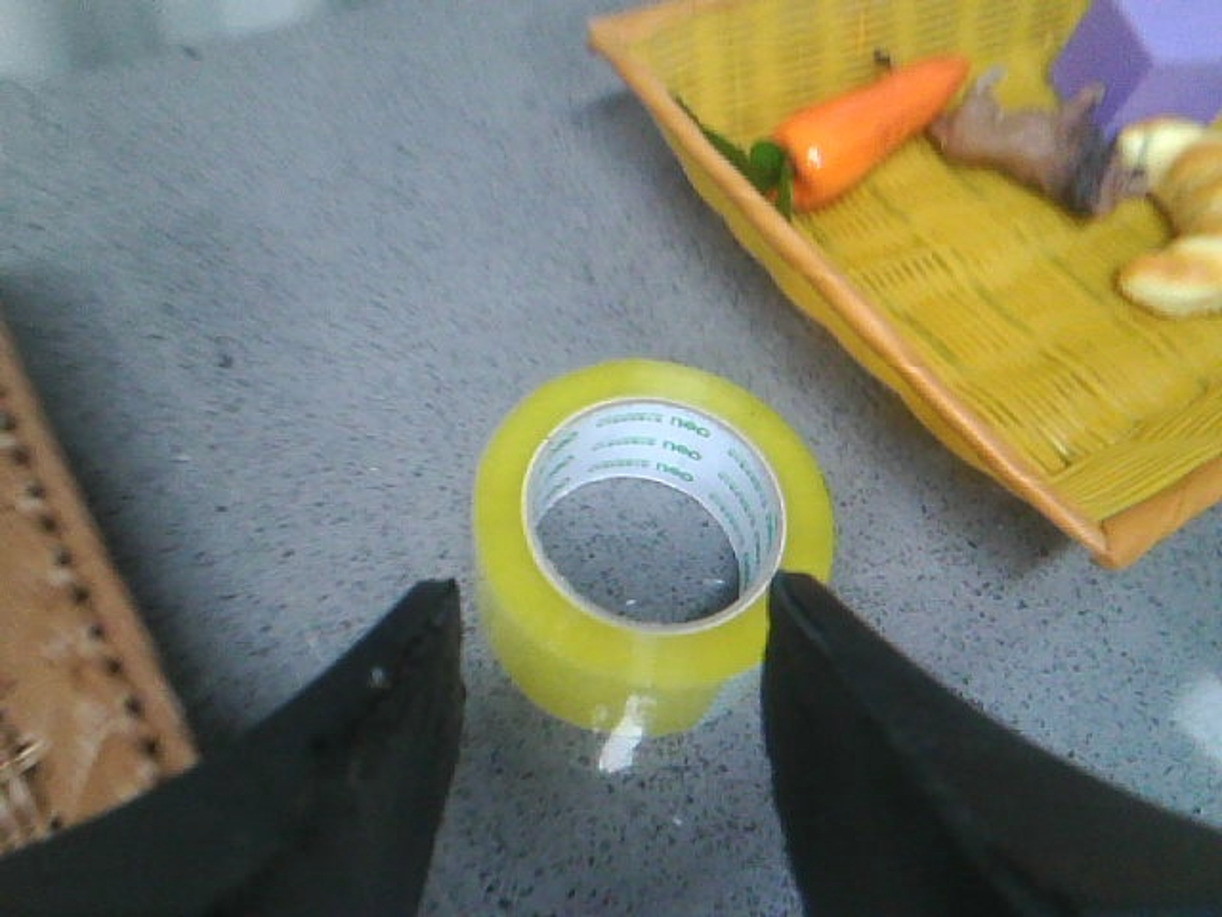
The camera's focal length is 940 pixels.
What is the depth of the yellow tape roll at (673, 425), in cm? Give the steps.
Physical span ≈ 12.1 cm
Edges: (517, 683), (749, 394)
Span in pixels = √((749 − 517)² + (683 − 394)²) = 371 px
Distance from the camera = focal length × physical span / span in pixels = 940 × 12.1 / 371 = 30.7 cm
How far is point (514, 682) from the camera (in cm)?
30.2
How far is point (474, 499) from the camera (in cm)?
28.7
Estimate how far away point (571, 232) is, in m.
0.414
